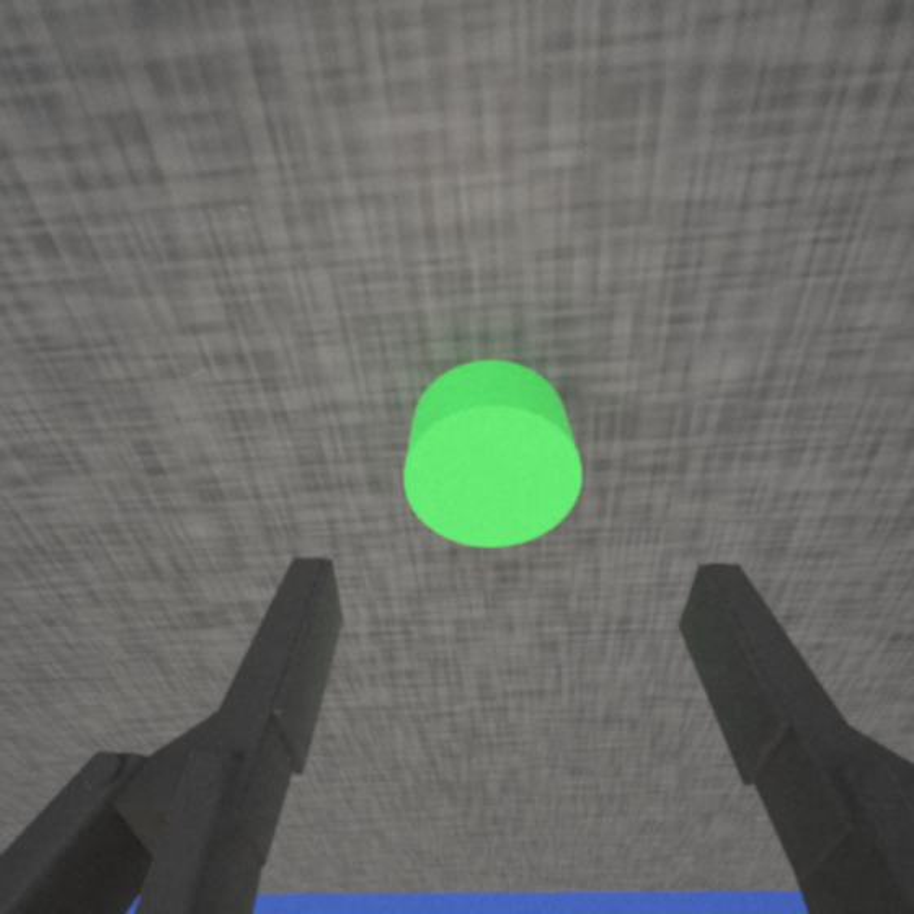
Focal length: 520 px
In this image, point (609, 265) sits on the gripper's right.
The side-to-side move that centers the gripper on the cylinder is 0.004 m left.
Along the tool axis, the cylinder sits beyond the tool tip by 0.040 m.
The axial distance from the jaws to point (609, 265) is 0.067 m.
